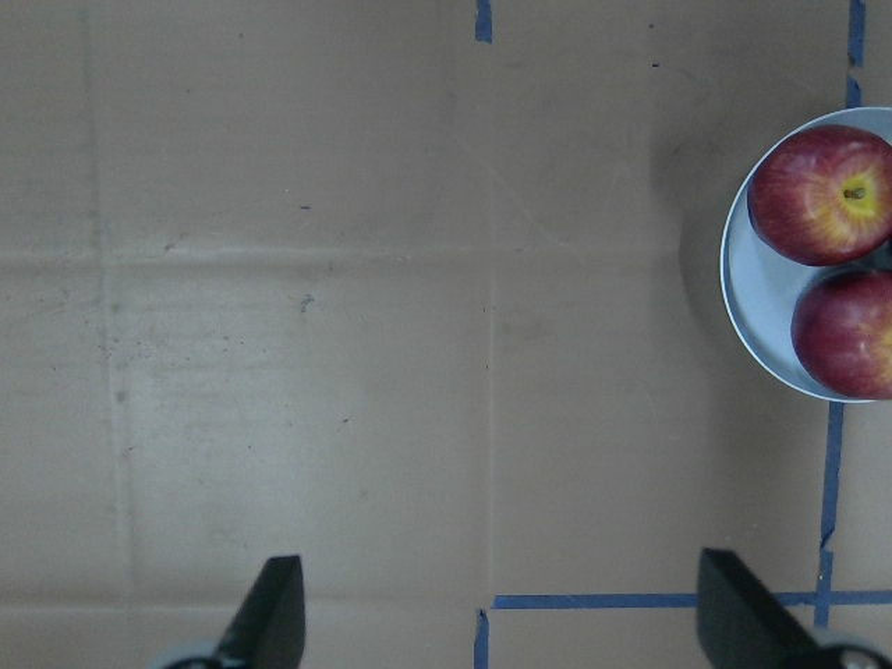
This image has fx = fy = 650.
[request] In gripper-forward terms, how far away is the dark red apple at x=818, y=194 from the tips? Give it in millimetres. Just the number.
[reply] 204
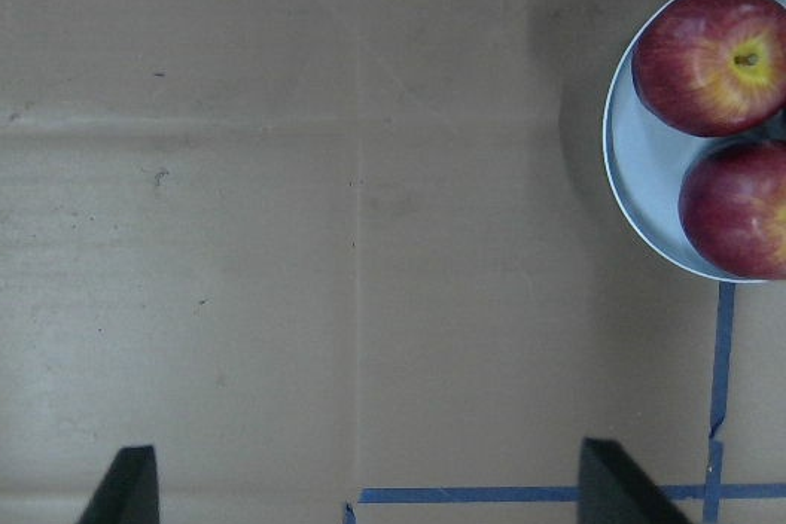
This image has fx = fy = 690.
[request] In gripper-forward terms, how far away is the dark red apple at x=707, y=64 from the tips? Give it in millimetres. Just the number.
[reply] 204
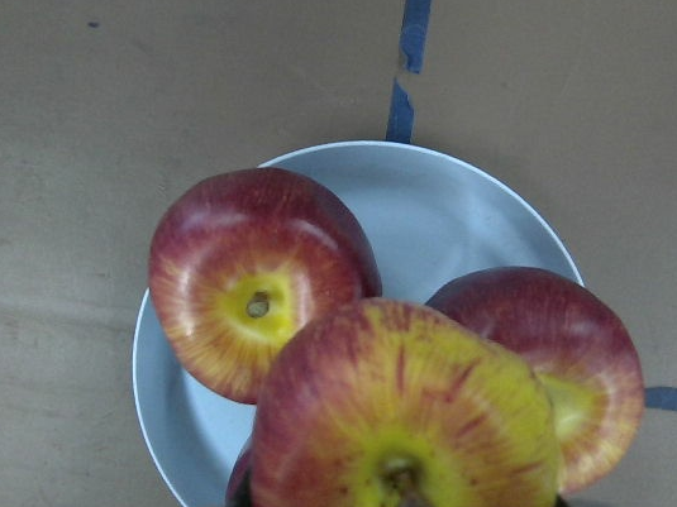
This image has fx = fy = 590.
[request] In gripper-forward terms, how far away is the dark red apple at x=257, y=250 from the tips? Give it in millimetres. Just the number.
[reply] 20
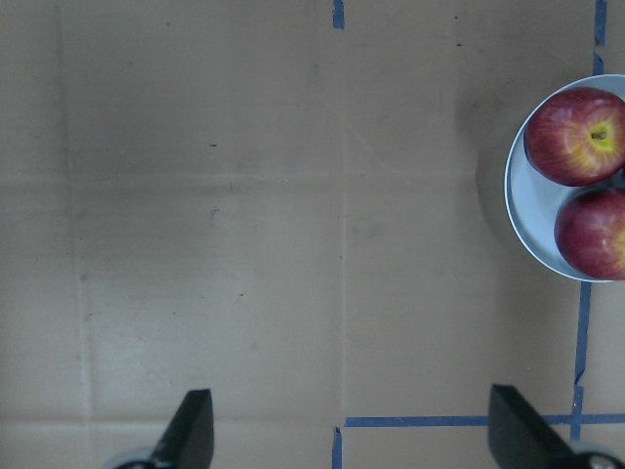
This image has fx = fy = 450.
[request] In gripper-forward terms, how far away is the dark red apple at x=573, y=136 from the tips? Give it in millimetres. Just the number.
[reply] 203
